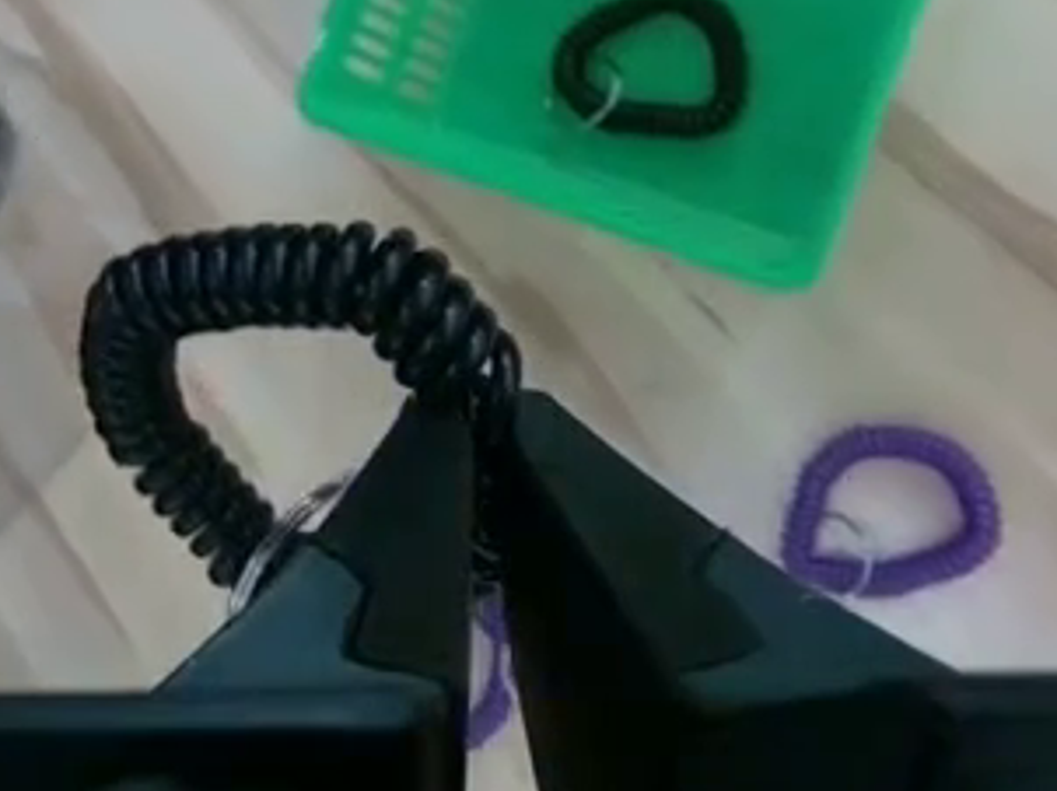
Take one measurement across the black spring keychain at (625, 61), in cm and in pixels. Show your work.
Physical size ≈ 5.4 cm
Edges: (554, 61), (743, 61)
Apparent size = 743 − 554 = 189 px
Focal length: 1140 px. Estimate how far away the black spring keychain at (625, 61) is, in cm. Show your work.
Depth = focal length × physical size / apparent size = 1140 × 5.4 / 189 = 32.6 cm
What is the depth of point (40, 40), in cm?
46.3
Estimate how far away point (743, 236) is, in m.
0.300
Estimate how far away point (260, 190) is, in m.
0.403
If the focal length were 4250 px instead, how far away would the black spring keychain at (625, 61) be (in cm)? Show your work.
Depth = focal length × physical size / apparent size = 4250 × 5.4 / 189 = 121.4 cm
